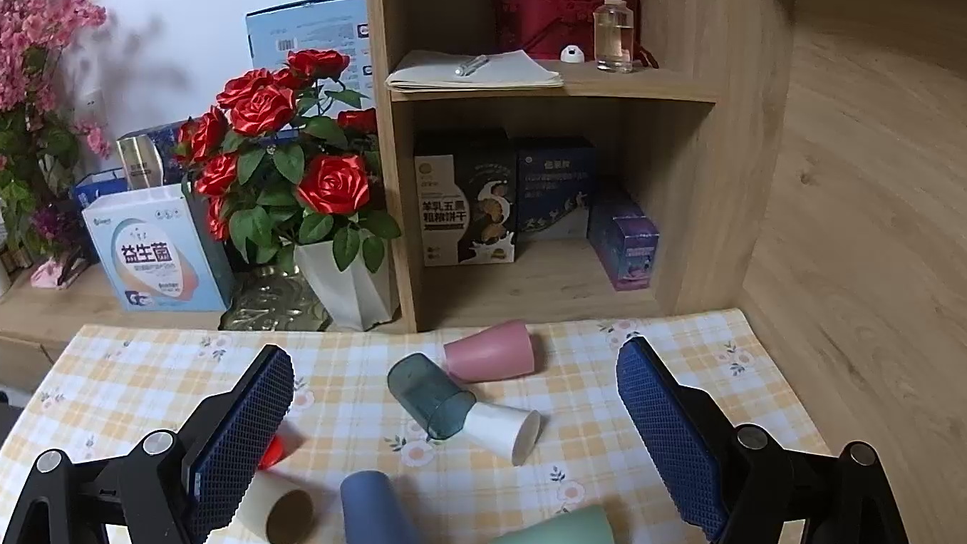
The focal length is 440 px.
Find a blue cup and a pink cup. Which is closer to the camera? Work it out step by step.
Blue cup: at (385, 543), depth ≈ 29.9 cm
Pink cup: at (499, 353), depth ≈ 52.3 cm
Comparison: 29.9 < 52.3
Answer: blue cup
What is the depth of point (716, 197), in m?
0.539
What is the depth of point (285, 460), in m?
0.441
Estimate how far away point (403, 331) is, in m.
0.683
